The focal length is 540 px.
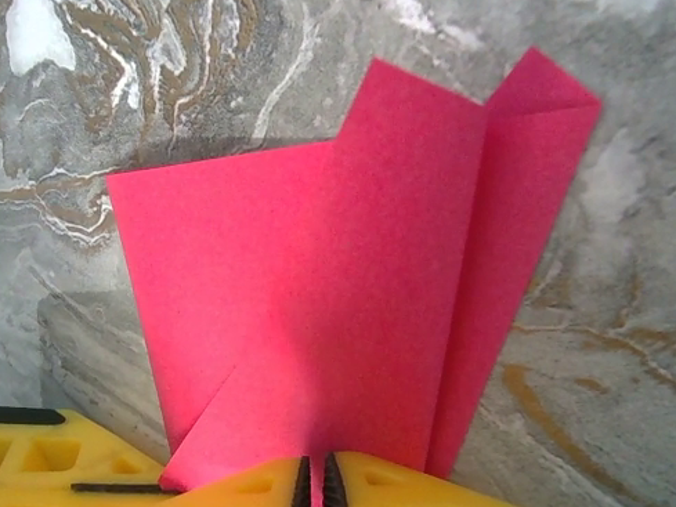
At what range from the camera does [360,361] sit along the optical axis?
82mm

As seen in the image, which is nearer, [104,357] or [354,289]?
[354,289]

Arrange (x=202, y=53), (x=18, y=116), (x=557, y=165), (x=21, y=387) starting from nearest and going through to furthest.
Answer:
1. (x=557, y=165)
2. (x=202, y=53)
3. (x=18, y=116)
4. (x=21, y=387)

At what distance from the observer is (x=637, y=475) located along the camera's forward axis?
68 millimetres

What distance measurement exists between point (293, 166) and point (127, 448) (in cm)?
7.7

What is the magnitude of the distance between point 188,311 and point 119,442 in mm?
42

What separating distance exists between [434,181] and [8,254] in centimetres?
11.1

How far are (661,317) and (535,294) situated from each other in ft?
0.045

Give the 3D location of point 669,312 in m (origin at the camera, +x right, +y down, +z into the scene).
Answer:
(0.037, 0.007, 0.062)

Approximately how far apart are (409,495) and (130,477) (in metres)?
0.063

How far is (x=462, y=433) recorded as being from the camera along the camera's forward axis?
78 mm

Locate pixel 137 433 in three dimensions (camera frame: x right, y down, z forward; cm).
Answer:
(-4.6, 4.1, 12.1)

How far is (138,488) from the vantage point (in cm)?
10.4

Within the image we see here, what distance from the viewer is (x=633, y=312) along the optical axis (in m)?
0.064

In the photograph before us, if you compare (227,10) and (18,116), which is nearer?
(227,10)

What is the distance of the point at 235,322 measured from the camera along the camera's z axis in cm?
9.3

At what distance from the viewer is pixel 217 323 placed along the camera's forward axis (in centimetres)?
9.6

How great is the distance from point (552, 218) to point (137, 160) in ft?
0.235

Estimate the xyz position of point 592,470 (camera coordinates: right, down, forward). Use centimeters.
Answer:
(3.3, 2.8, 7.0)

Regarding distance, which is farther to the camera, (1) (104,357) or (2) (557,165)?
(1) (104,357)

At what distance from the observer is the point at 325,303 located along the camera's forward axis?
82mm

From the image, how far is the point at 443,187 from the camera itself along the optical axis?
7.0 centimetres

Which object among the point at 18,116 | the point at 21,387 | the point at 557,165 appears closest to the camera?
the point at 557,165
